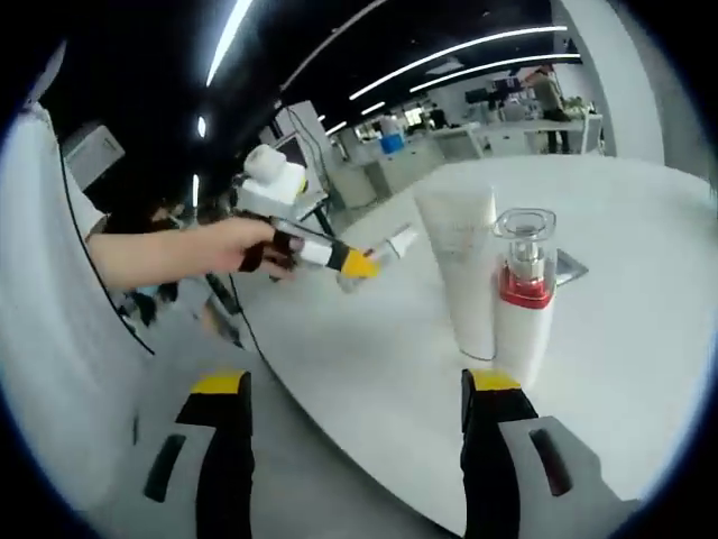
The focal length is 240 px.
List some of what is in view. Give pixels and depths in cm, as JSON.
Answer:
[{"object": "tall white tube", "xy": [462, 264], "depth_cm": 15.3}, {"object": "red-collared pump bottle", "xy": [523, 309], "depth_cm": 11.9}]

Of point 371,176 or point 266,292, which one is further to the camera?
point 371,176

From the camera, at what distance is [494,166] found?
2.625 ft

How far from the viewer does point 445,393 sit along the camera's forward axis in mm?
210

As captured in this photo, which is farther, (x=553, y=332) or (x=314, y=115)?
(x=314, y=115)

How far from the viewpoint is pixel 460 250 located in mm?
149

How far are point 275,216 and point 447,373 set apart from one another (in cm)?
25.4

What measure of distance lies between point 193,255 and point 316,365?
0.737 feet

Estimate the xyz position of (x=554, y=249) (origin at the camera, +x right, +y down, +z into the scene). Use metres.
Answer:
(0.325, -0.033, 0.286)

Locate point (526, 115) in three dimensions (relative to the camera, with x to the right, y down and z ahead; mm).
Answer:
(2824, -2562, 2516)

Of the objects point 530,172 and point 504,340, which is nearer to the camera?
point 504,340

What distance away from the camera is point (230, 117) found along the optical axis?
628 millimetres

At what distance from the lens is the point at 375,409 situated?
0.751 feet

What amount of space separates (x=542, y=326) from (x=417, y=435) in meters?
0.152

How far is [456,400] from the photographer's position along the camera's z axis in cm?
19.8

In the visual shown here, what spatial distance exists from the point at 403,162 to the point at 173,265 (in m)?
2.942

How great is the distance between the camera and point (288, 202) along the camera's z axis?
0.241 meters

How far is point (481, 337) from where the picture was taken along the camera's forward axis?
17.6 centimetres
